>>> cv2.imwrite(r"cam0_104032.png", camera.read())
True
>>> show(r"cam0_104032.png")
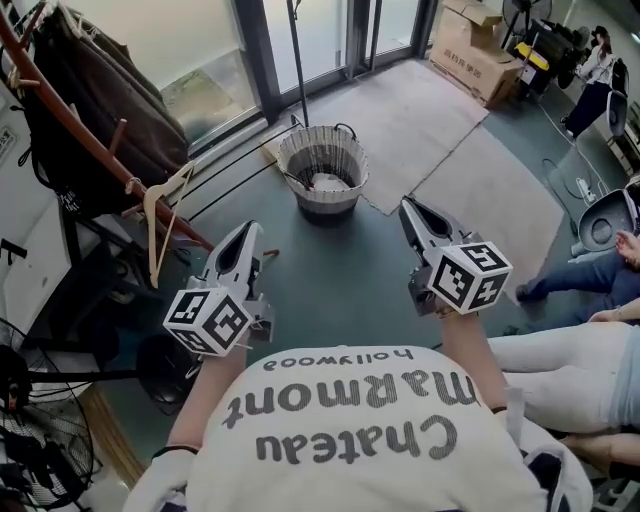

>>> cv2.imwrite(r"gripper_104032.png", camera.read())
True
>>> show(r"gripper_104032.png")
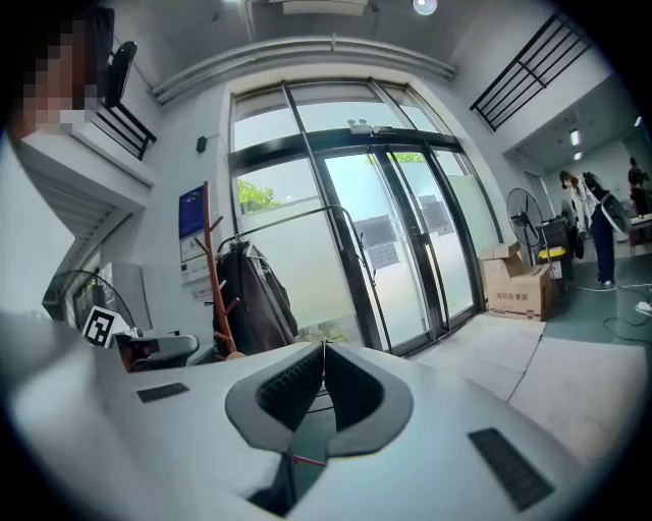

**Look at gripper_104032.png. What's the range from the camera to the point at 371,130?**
1.54 m

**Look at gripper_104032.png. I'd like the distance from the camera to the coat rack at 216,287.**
0.58 m

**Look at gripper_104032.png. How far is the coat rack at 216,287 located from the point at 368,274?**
0.90 m

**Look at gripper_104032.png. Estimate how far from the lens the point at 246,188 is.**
1.52 m

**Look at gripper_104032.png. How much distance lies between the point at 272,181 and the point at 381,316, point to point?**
1.71 m

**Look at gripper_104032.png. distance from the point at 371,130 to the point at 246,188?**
1.69 m

